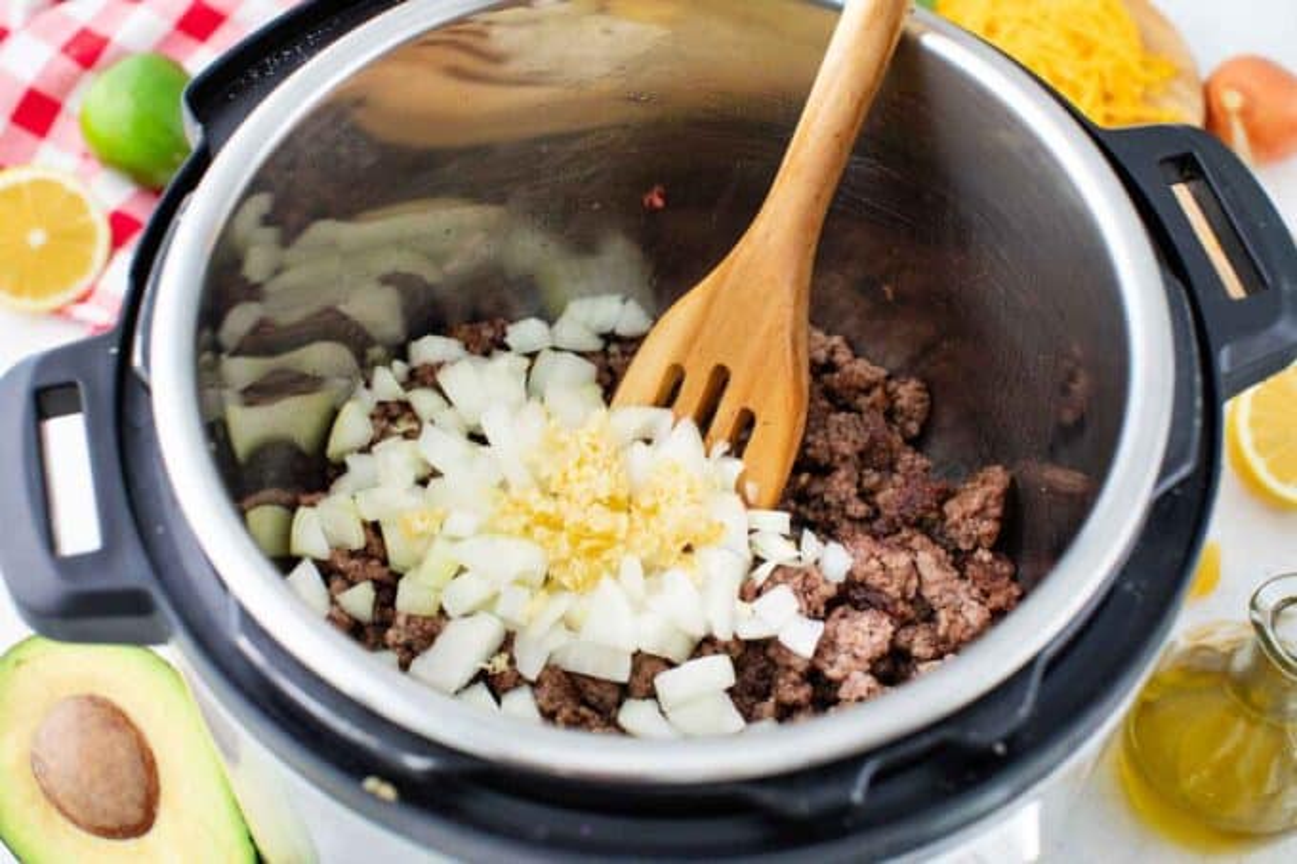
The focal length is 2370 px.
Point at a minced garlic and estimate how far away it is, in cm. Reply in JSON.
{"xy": [603, 510], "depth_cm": 64.0}
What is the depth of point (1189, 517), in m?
0.550
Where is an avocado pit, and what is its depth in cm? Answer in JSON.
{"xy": [96, 767], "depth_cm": 64.0}
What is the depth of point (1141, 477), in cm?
53.8
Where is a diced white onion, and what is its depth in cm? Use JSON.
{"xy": [458, 653], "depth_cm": 62.4}
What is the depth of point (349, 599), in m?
0.636
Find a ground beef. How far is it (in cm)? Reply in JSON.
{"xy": [826, 496], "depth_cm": 68.0}
